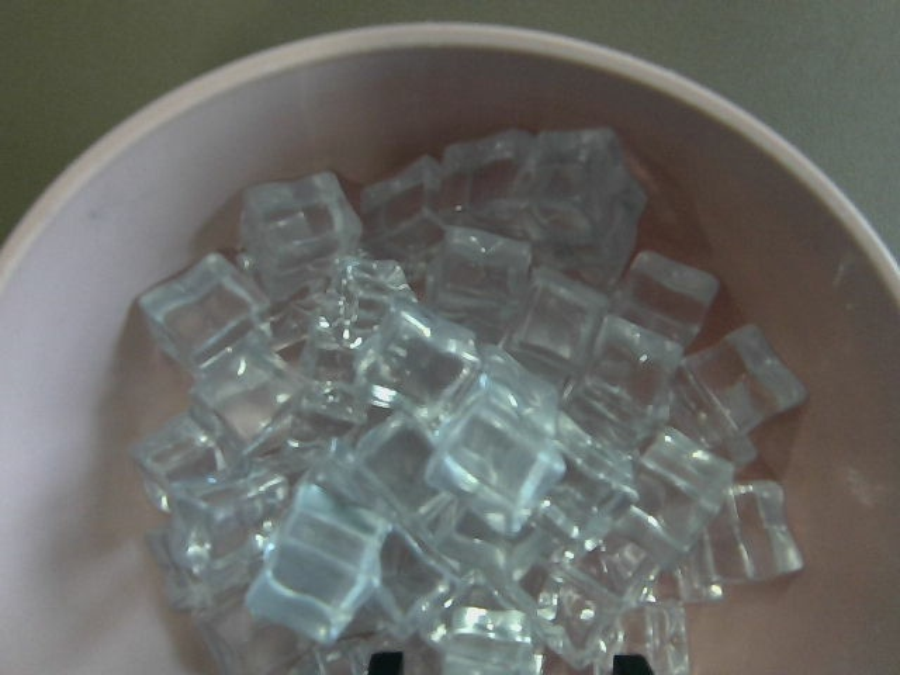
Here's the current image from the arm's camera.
A gripper closing on the ice at pixel 211,305 needs an opening of about 2.7 centimeters.
In this image, the depth of the ice at pixel 211,305 is roughly 16.5 centimeters.
